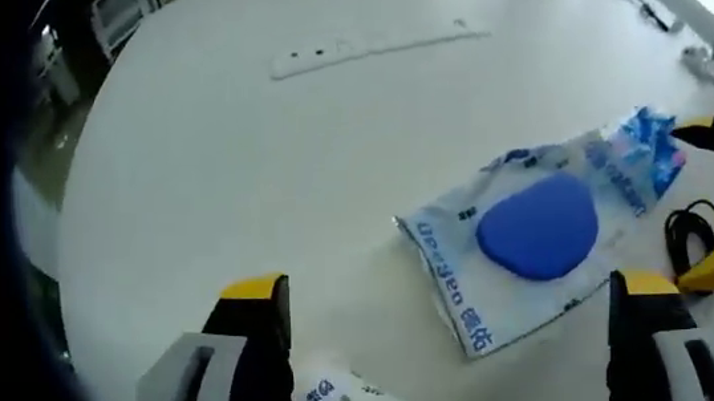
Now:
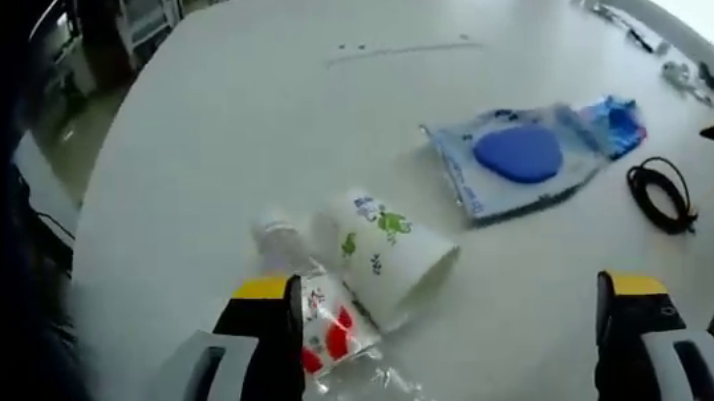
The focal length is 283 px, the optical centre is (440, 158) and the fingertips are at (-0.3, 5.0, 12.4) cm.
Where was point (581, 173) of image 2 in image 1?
[620, 248]
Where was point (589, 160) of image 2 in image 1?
[629, 223]
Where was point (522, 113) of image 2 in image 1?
[542, 152]
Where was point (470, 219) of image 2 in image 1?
[471, 358]
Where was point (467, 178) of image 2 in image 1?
[467, 291]
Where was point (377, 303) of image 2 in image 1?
out of view
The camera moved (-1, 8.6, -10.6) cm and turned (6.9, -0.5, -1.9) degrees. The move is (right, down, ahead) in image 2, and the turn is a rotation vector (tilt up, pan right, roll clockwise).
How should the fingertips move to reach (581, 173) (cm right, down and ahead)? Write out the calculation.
Match in image 1: (620, 248)
Lens distortion: too large to triangulate
Depth by eye ≈ 28.6 cm
Right of the camera ≈ 15.7 cm
Down from the camera ≈ 1.7 cm
From the fingertips = (right, down, depth) − fingertips = (15.7, 1.7, 28.6) − (-0.3, 5.0, 12.4) = (16.0, -3.3, 16.2) cm
Would closing now pinch that exact spot? no
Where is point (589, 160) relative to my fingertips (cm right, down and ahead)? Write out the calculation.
Match in image 1: (629, 223)
Lens distortion: too large to triangulate
Depth by eye ≈ 30.2 cm
Right of the camera ≈ 17.7 cm
Down from the camera ≈ 0.2 cm
From the fingertips = (right, down, depth) − fingertips = (17.7, 0.2, 30.2) − (-0.3, 5.0, 12.4) = (18.0, -4.8, 17.8) cm
Would closing now pinch that exact spot? no
